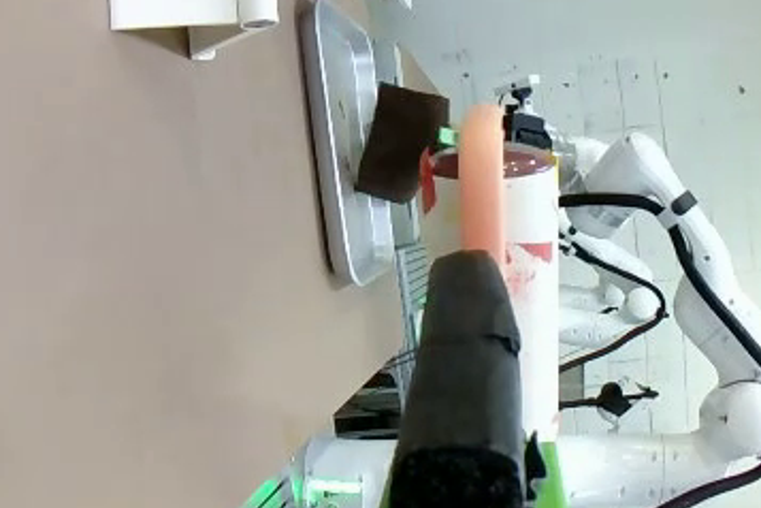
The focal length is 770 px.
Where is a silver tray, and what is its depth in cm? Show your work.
Position in the image: (348, 252)
Endpoints: (333, 5), (362, 281)
Apparent size = √((362 - 333)² + (281 - 5)²) = 278 px
Real size ≈ 36.8 cm
Distance = focal length × real size / apparent size = 770 × 36.8 / 278 = 101.9 cm
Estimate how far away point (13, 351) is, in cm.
33.3
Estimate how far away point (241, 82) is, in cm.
66.0
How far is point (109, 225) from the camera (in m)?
0.431
